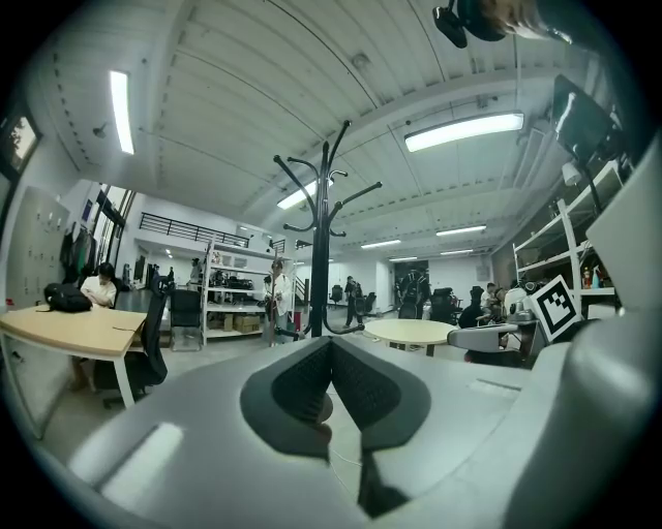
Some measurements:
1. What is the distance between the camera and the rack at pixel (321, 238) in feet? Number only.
1.5
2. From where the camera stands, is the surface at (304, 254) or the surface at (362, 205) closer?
surface at (362, 205)
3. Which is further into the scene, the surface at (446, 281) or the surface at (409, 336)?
surface at (446, 281)
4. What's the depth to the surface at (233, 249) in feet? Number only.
9.4
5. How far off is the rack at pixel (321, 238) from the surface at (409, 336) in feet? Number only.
4.3
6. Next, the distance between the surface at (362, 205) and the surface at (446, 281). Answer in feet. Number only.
15.8
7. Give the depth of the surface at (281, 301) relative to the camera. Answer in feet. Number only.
9.2
